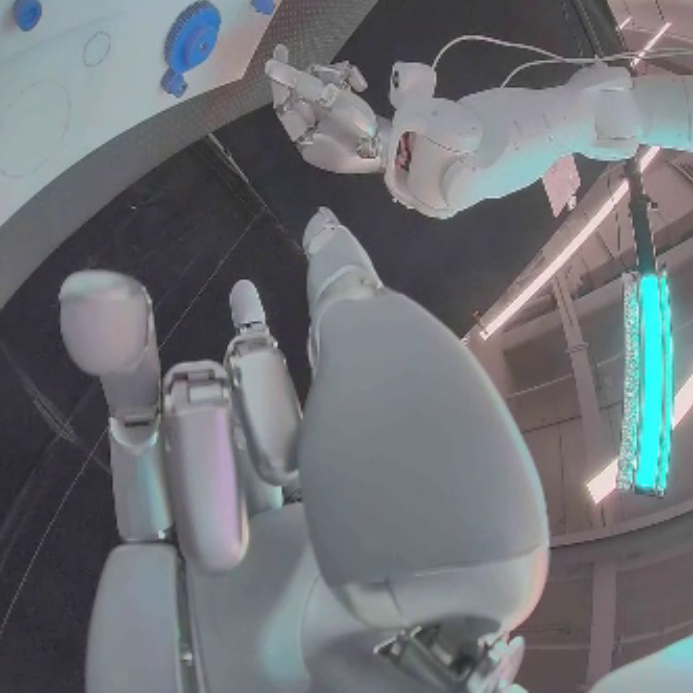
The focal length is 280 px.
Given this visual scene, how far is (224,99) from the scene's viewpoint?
0.340 m

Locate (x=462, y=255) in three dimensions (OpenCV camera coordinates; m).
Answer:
(0.504, -0.310, 1.138)

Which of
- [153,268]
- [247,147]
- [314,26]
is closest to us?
[314,26]

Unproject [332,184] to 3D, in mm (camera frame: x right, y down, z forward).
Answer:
(-47, -480, 975)

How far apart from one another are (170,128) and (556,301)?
337.7 centimetres

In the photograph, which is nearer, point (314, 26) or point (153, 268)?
point (314, 26)

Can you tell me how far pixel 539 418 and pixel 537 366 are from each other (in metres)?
0.447

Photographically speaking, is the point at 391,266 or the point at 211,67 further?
the point at 391,266

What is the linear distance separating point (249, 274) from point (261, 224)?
17.9 centimetres

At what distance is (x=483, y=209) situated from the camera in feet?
3.405

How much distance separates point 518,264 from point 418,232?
52.6 centimetres

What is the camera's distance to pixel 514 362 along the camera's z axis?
2.837 metres

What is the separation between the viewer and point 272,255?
100.4 cm

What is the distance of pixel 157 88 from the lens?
0.643 ft

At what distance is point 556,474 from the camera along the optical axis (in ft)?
7.804

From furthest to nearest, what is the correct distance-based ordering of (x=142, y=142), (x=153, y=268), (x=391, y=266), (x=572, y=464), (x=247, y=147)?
(x=572, y=464)
(x=391, y=266)
(x=247, y=147)
(x=153, y=268)
(x=142, y=142)

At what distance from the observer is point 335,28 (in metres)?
0.441

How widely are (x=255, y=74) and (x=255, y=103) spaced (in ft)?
0.338

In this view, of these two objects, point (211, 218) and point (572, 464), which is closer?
point (211, 218)

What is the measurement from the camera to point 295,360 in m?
1.012

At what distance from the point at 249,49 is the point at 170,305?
63.1 centimetres

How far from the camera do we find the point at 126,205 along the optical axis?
0.619 m

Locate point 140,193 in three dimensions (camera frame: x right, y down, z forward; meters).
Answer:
(-0.612, -0.365, 0.651)
